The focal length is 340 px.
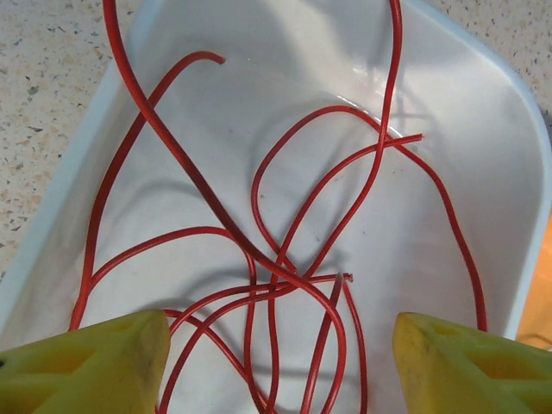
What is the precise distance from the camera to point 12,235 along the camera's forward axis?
138mm

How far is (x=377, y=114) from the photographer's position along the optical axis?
6.98 inches

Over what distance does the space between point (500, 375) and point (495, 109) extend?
111 millimetres

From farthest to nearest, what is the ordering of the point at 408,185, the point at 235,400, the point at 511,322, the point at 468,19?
the point at 468,19, the point at 408,185, the point at 235,400, the point at 511,322

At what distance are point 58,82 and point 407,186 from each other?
0.18 metres

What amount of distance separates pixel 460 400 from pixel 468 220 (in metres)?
0.11

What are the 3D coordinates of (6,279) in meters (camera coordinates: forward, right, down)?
(0.083, -0.067, 0.018)

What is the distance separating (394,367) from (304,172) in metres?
0.11

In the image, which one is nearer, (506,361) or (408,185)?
(506,361)

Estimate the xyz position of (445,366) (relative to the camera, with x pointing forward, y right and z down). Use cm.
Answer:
(6.6, 3.3, 3.2)

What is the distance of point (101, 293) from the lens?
0.14 meters

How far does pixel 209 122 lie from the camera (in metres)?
0.16

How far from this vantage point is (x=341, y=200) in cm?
17.7

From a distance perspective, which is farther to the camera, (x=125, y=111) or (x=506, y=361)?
(x=125, y=111)

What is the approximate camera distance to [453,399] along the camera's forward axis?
0.207ft

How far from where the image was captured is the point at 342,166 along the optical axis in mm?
177

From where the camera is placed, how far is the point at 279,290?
0.16 metres
